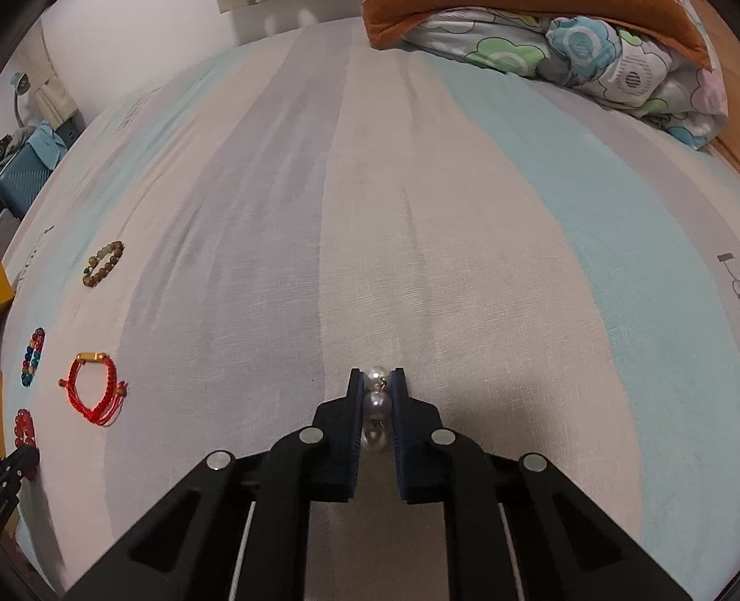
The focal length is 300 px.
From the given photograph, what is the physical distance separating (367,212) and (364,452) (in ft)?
0.456

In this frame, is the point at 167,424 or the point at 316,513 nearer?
the point at 316,513

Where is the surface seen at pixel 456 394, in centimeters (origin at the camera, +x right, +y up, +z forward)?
(3.7, -4.0, 12.0)

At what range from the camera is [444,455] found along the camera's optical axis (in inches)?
2.69

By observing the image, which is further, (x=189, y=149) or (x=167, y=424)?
(x=189, y=149)

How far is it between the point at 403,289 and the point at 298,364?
0.208ft

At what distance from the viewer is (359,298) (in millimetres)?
150

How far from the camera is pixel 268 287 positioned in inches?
6.29

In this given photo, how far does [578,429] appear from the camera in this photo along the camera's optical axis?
10.2 cm

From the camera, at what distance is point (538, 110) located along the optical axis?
0.892 feet

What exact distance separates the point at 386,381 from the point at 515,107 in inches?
13.99

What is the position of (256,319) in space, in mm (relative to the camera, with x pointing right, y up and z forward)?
(-60, -10, 150)

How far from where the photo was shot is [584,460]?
0.094m

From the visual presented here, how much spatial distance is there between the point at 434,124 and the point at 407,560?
0.326m

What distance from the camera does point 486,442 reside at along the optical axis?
0.107 meters

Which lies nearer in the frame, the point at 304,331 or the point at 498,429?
the point at 498,429

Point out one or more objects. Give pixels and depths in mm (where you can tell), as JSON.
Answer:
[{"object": "blue suitcase", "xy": [19, 179]}, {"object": "white pearl earring", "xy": [376, 402], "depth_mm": 113}]

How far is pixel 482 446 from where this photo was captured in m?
0.107
